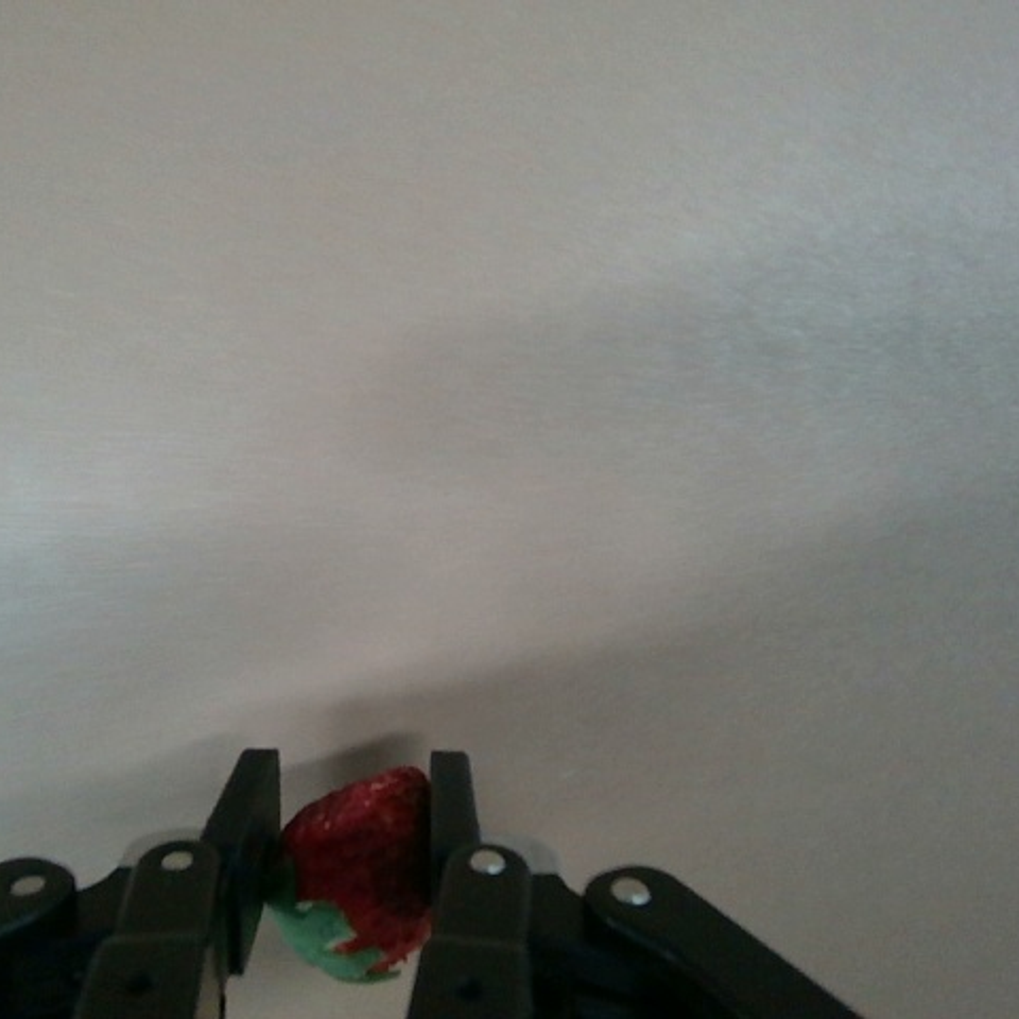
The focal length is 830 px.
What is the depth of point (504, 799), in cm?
17.4
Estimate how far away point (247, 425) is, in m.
0.168
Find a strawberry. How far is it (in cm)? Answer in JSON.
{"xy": [351, 875], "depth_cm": 13.4}
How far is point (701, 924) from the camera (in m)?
0.103
